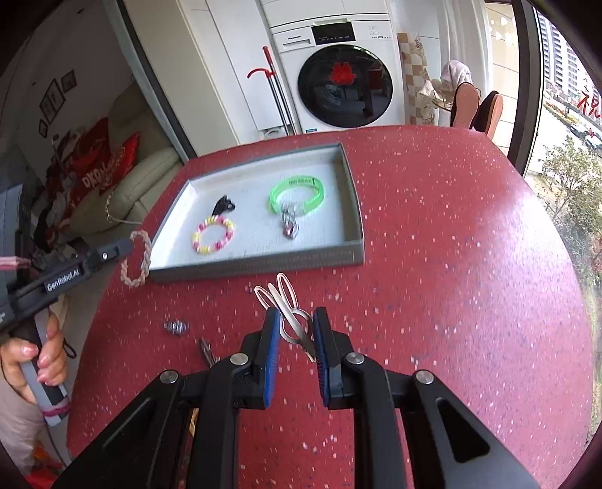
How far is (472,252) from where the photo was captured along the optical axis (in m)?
0.204

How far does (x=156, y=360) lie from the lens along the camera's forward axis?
223 millimetres

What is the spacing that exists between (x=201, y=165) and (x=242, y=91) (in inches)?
34.92

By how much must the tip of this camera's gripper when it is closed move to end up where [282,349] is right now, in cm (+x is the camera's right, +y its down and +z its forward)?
(-1.2, 4.9, 7.3)

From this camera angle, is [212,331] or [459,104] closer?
[212,331]

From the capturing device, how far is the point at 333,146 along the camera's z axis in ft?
1.105

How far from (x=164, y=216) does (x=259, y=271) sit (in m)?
0.301

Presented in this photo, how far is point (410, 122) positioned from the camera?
1.072m

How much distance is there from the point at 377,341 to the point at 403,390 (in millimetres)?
133

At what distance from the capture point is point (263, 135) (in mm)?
1290

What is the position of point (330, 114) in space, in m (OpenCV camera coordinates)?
(0.199, -0.782, 1.089)

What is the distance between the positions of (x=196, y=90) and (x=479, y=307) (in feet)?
3.914

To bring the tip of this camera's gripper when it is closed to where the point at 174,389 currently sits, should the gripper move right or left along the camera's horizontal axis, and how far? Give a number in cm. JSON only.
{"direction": "left", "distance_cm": 3.9}

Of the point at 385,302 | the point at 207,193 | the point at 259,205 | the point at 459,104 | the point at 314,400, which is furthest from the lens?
the point at 459,104

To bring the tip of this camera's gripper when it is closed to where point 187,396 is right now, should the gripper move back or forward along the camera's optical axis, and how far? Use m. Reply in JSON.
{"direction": "back", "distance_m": 0.070}

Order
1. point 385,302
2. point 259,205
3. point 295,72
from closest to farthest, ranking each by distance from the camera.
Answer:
1. point 385,302
2. point 259,205
3. point 295,72

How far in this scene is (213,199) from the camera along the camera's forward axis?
15.04 inches

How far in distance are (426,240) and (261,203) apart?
231 millimetres

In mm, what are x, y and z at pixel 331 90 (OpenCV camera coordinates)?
(192, -864, 969)

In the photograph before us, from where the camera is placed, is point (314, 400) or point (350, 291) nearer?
point (314, 400)

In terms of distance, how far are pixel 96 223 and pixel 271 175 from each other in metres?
1.299

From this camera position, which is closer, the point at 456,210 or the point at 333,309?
the point at 333,309

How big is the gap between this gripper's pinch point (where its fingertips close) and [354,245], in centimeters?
10.9

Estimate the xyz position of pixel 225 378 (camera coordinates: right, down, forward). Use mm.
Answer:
(-22, 39, 64)

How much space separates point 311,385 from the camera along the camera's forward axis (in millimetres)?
176

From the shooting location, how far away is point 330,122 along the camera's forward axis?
1.130 m

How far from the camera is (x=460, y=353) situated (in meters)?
0.152
